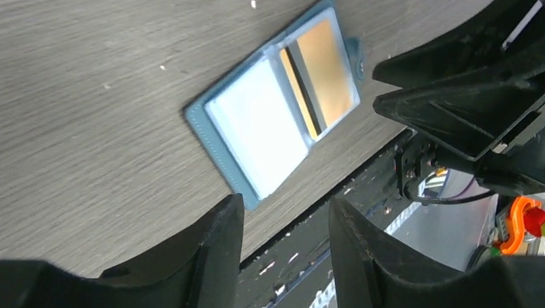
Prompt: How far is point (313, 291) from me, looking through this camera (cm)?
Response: 39.5 cm

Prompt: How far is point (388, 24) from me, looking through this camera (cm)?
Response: 37.0 cm

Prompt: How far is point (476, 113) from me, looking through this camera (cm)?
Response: 24.0 cm

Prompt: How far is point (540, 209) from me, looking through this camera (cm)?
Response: 80.0 cm

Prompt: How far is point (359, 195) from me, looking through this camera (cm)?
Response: 41.1 cm

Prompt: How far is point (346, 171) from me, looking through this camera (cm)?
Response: 38.5 cm

